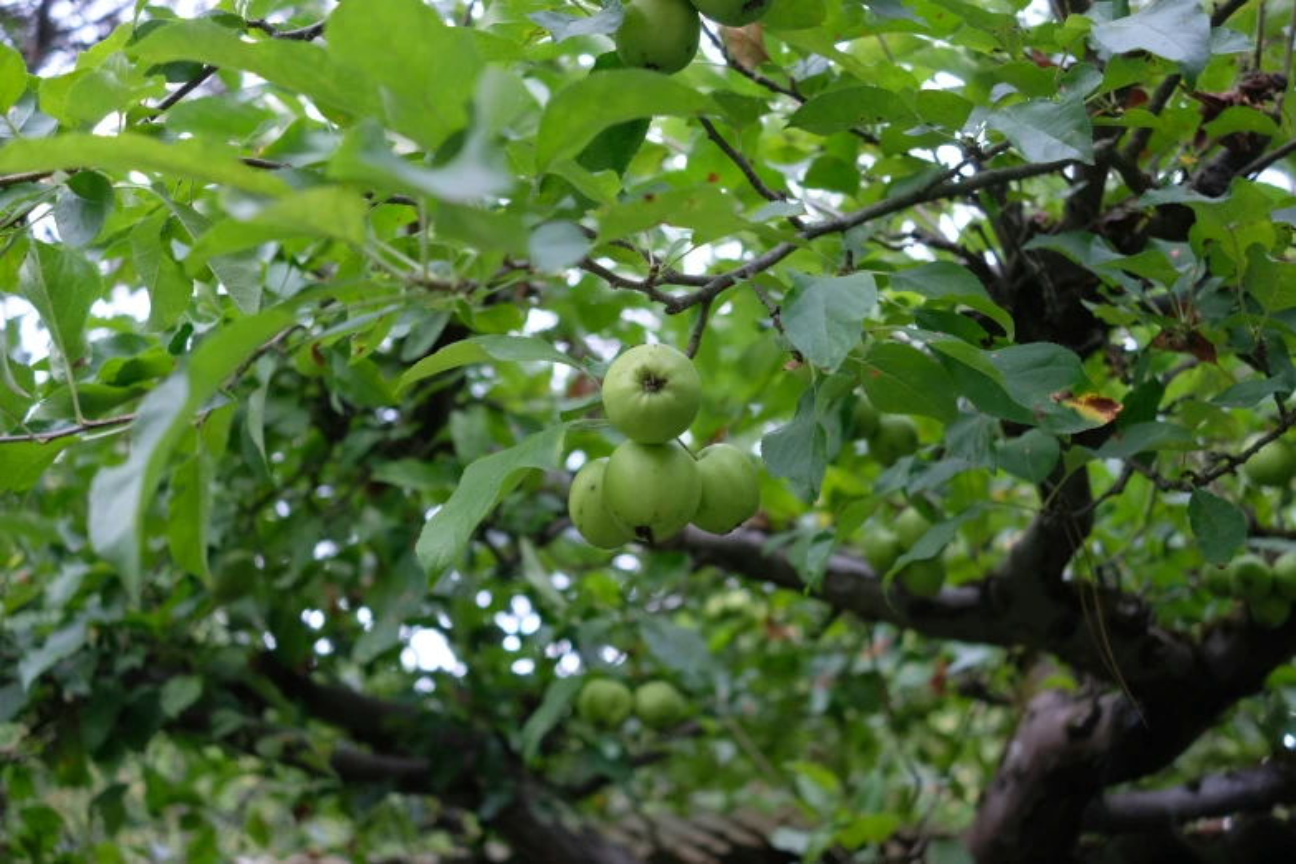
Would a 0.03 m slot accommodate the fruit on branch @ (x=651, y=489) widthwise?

No.

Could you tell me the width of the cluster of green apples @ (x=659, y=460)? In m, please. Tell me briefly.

Looks like 0.087 m.

